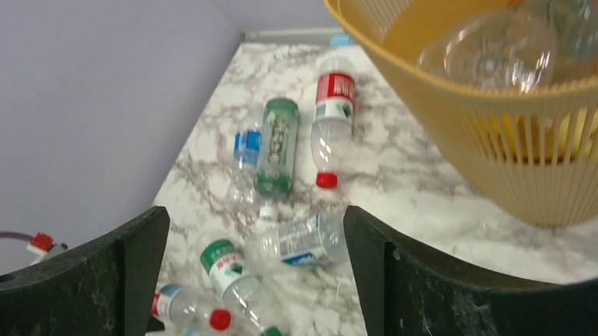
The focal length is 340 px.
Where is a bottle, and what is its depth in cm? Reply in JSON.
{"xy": [334, 97], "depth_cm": 53.7}
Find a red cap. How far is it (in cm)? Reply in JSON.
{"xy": [326, 179], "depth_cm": 50.4}
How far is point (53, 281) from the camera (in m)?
0.071
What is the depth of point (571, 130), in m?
0.174
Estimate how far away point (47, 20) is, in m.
0.639
